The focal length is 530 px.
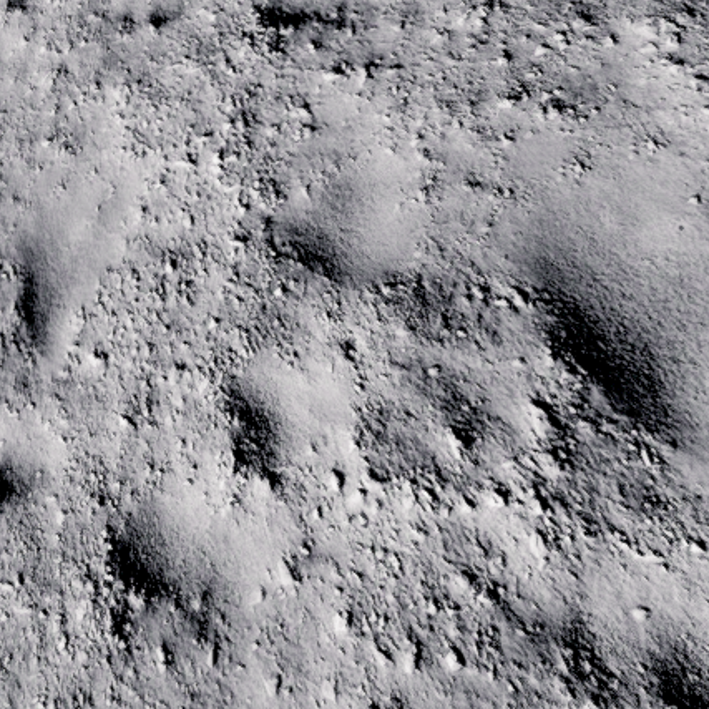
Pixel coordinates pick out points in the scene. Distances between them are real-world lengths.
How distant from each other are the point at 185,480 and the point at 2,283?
2.68m

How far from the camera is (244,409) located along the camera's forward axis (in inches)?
128

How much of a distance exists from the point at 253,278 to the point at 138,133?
196 cm

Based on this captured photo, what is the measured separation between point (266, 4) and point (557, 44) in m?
2.44

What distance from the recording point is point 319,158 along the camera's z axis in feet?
11.7

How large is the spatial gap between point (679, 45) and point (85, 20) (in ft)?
17.2

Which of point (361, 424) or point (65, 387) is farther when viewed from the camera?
point (65, 387)

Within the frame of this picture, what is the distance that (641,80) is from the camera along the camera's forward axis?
9.82 feet

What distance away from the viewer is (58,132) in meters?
4.68

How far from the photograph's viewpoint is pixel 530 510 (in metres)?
2.59

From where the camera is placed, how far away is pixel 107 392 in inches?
144

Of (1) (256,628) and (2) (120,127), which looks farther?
(2) (120,127)

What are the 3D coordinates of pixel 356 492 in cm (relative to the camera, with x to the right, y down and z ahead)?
(0, 72, 289)

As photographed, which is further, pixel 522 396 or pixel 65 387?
pixel 65 387

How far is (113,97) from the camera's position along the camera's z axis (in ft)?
14.8

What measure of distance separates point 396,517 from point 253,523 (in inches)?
32.7

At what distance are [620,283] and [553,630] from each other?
1.63 m

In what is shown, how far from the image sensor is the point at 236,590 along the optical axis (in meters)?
2.97

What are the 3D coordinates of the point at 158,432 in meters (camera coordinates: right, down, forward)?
(-1.28, 0.50, 3.43)

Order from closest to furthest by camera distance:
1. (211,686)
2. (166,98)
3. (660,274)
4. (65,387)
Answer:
(660,274)
(211,686)
(65,387)
(166,98)

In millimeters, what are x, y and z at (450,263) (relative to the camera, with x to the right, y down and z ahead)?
(540, -531, 3032)

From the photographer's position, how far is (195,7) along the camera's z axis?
14.7 ft

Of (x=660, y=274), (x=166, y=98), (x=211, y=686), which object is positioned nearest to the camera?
(x=660, y=274)
